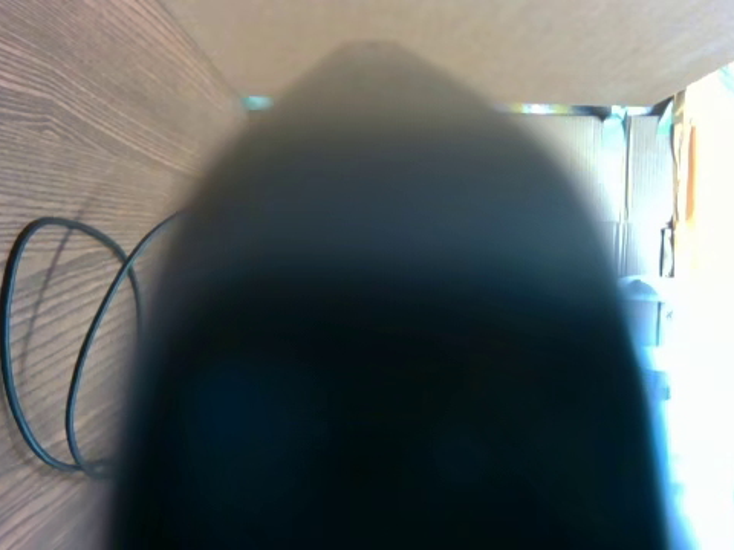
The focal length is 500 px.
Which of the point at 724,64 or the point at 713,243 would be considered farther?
the point at 713,243

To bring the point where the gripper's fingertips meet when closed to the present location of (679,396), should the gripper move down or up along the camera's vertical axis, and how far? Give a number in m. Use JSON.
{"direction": "down", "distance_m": 0.219}

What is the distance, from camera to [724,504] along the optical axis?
1.048 m

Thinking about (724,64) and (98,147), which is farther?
(724,64)

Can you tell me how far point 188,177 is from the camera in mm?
597

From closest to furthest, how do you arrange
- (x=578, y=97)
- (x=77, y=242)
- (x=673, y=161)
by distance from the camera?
(x=77, y=242), (x=578, y=97), (x=673, y=161)

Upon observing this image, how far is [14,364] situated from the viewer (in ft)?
0.951

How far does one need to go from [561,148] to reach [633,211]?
0.627 feet

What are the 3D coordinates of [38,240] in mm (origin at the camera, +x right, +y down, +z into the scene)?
(-207, -22, 314)

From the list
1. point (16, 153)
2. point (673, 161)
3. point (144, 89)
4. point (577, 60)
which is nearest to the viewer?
point (16, 153)

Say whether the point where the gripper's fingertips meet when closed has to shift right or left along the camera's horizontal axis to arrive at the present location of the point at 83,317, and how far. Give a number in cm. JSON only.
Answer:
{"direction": "left", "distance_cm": 20.8}

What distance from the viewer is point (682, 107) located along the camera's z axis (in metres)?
0.957

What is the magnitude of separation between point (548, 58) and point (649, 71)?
176 mm

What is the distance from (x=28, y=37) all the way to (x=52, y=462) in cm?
26.8

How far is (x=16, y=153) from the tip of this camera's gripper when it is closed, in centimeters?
30.6

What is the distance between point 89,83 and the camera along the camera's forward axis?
1.234 feet

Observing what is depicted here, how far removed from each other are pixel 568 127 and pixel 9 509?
0.994 m

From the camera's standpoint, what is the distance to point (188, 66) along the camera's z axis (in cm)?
60.3

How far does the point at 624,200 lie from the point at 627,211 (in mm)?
22

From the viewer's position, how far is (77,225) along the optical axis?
0.359 meters

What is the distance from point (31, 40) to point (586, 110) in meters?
0.924

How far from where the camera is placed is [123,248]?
429 mm

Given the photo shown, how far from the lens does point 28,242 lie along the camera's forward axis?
0.996 feet

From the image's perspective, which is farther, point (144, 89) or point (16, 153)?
point (144, 89)

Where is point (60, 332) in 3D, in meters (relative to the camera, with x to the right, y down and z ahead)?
(-0.208, 0.039, 0.336)

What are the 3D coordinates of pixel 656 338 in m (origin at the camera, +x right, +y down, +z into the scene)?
(0.592, 0.130, 1.000)

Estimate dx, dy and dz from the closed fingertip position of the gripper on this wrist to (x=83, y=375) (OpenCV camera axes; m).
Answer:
(-0.208, 0.039, 0.268)
